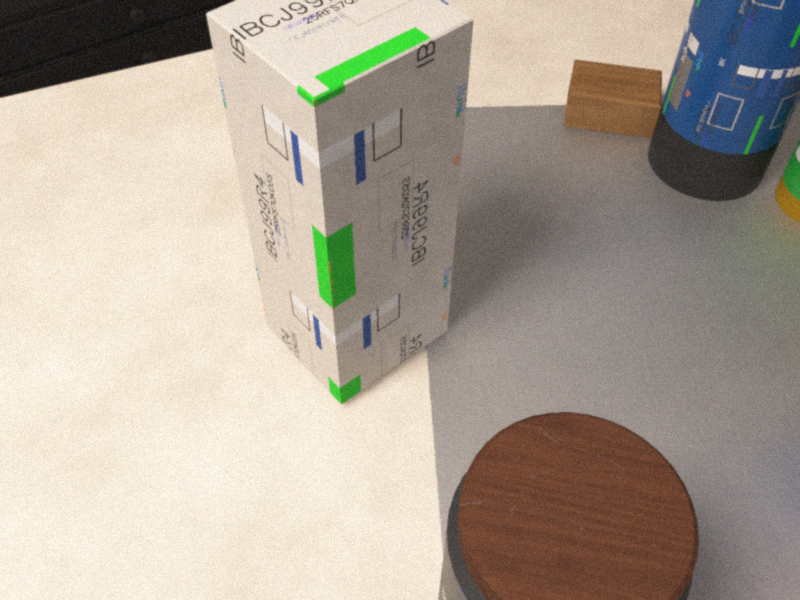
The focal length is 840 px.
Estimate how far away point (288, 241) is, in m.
0.38
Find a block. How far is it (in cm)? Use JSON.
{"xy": [613, 98], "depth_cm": 55.8}
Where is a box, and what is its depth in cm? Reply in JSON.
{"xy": [348, 171], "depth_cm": 32.4}
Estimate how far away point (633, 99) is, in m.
0.56
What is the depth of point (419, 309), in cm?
43.4
